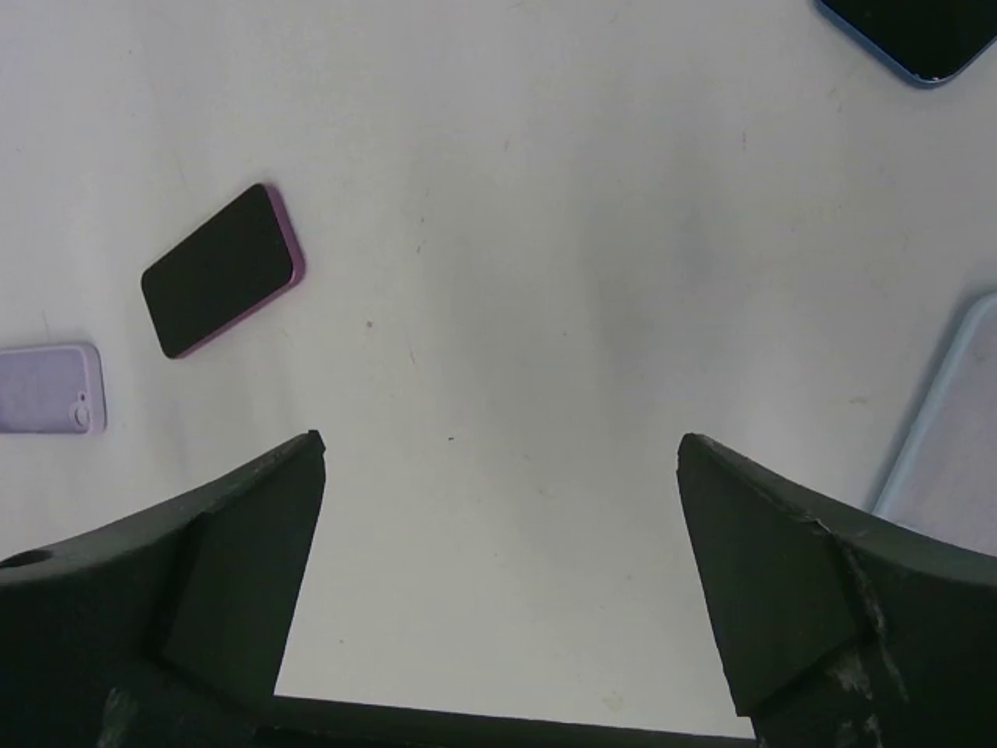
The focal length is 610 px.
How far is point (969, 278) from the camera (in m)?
0.247
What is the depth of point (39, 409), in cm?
53.2
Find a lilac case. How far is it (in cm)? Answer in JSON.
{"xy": [50, 382], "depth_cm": 52.1}
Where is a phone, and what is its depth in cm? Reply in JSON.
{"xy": [240, 261], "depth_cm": 40.8}
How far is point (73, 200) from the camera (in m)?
0.488
